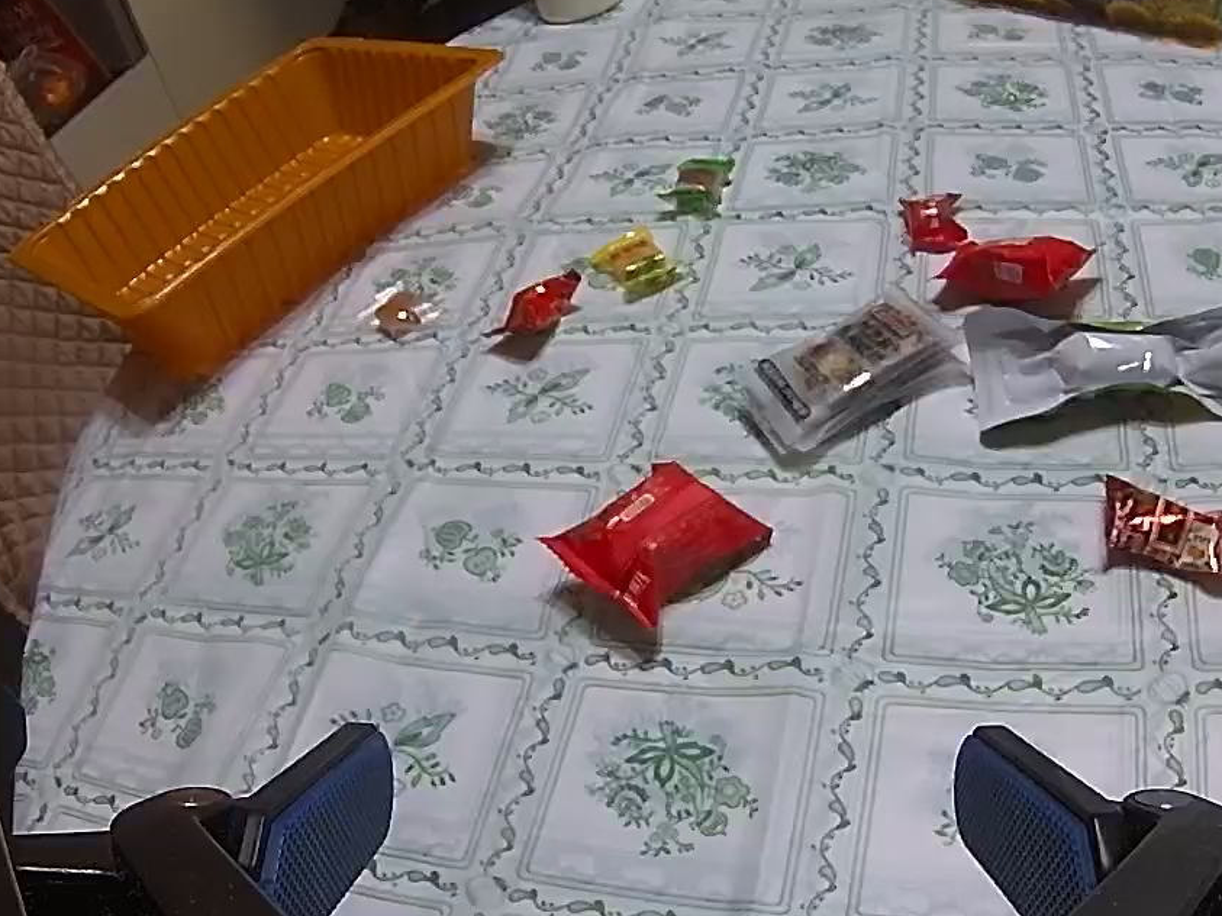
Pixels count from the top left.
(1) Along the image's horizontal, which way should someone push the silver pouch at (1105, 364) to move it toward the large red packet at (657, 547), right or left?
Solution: left
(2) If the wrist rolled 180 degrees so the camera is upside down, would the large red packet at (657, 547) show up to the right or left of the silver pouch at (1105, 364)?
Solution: right
